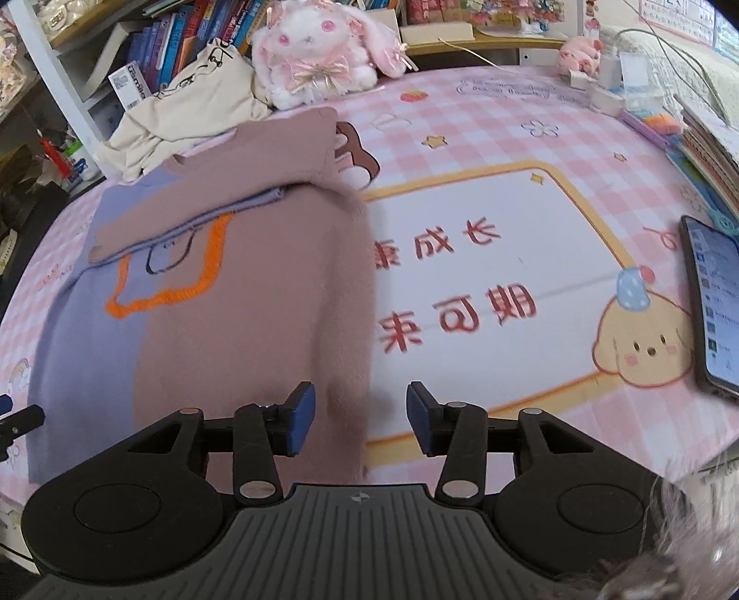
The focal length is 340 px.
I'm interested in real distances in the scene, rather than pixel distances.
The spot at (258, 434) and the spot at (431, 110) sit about 15.8 inches from each other.
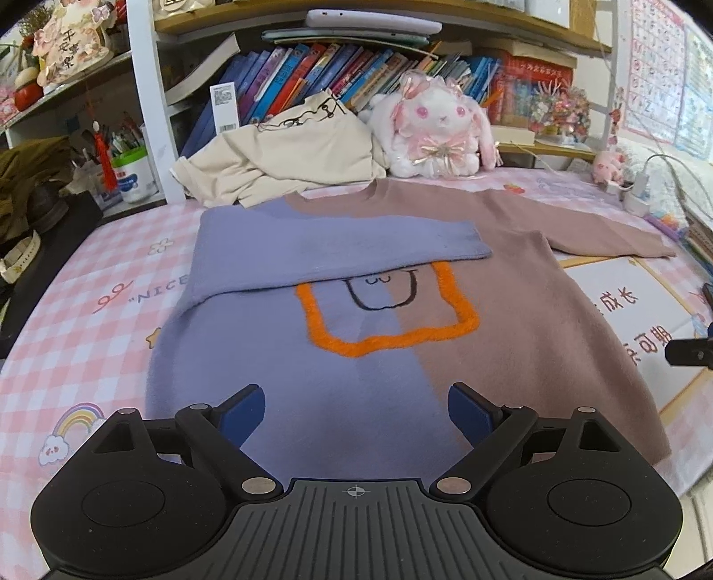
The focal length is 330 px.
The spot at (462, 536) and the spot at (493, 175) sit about 23.4 inches from each other.
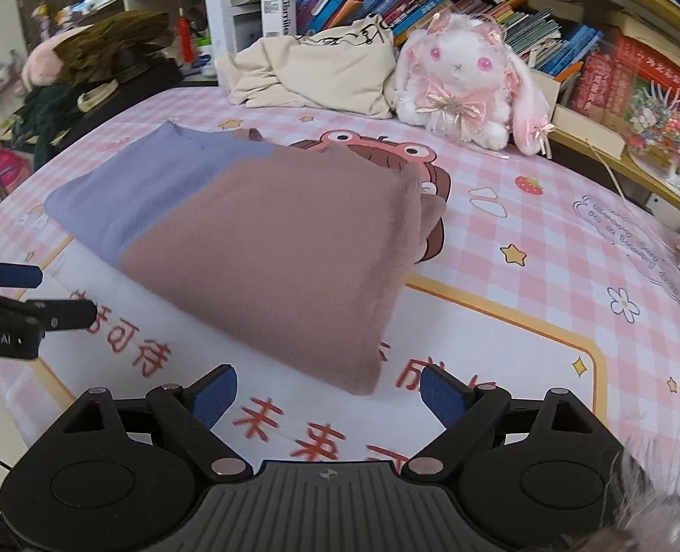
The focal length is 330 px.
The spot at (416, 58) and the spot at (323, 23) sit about 9.9 inches from each other.
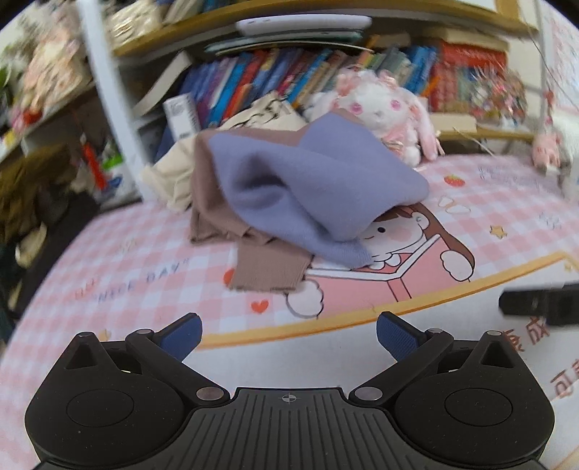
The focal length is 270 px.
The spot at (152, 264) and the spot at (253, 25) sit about 15.3 inches from each other.
